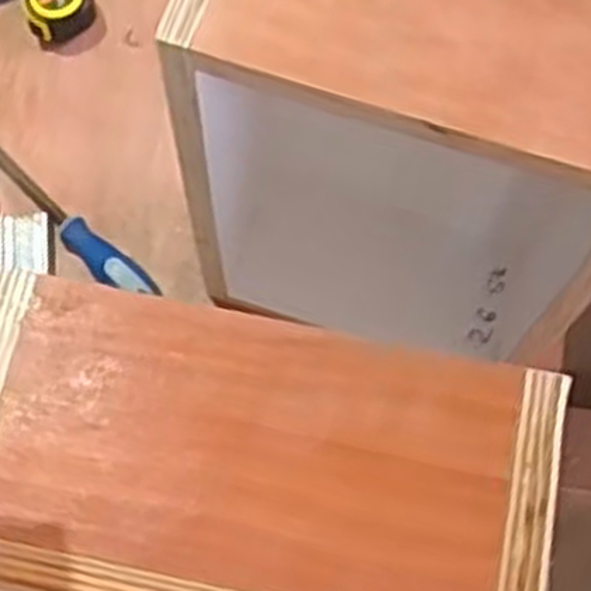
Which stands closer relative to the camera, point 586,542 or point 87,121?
point 87,121

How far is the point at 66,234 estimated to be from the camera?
934 mm

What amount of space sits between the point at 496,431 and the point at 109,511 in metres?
0.169

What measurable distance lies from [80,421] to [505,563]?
0.189 m

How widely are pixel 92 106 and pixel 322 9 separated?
0.471m

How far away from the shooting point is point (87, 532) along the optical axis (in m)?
0.462

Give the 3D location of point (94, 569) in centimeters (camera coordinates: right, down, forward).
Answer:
(-8.3, 11.3, 45.7)

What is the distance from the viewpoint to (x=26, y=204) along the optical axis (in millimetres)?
945

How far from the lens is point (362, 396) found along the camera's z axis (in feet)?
1.599

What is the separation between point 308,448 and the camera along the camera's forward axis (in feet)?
1.576

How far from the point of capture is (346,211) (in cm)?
88.7

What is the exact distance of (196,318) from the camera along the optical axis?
19.60 inches

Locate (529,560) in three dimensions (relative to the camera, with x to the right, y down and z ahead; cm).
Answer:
(9.6, 10.9, 46.2)

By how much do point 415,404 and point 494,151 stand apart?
0.133 metres

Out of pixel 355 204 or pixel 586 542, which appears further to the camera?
pixel 586 542

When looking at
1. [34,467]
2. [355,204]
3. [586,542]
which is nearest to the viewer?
[34,467]

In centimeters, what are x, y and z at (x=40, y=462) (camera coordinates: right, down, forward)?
(-10.9, 7.1, 47.0)

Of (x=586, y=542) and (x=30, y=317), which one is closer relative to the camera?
(x=30, y=317)

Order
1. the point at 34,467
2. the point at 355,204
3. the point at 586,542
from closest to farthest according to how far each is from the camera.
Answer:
the point at 34,467 < the point at 355,204 < the point at 586,542

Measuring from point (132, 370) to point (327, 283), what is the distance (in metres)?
0.439

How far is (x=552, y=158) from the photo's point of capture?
0.521 meters

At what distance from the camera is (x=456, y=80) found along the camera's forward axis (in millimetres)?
536

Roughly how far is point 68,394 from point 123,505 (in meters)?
0.054
